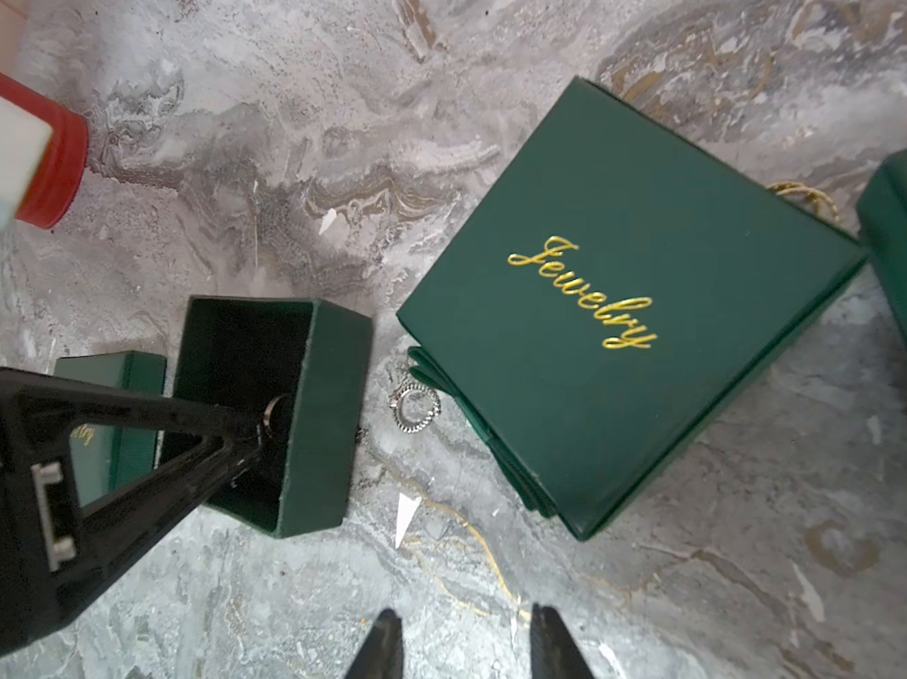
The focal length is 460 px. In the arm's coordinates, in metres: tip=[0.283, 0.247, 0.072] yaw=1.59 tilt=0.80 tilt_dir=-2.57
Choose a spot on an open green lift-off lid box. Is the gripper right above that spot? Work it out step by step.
Open green lift-off lid box: at (331, 407)
Spot straight below the gripper: (562, 578)
Offset right in the image ≈ -0.083 m
Offset up in the image ≈ 0.053 m
Image right, in the arm's axes = (cos(yaw), sin(yaw)) = (cos(1.59), sin(1.59)) = (-0.019, 1.000)
Image up, in the arm's axes = (-sin(yaw), cos(yaw)) = (-1.000, -0.019)
Move = offset right × image right + offset up × image up = -0.083 × (-0.019, 1.000) + 0.053 × (-1.000, -0.019) = (-0.051, -0.084) m
Goal = tip + move = (0.283, 0.247) + (-0.051, -0.084) = (0.232, 0.163) m
Length of the move = √((-0.051)² + (-0.084)²) = 0.098 m
Lined up (within 0.02 m)? 0.098 ≥ 0.02, so no
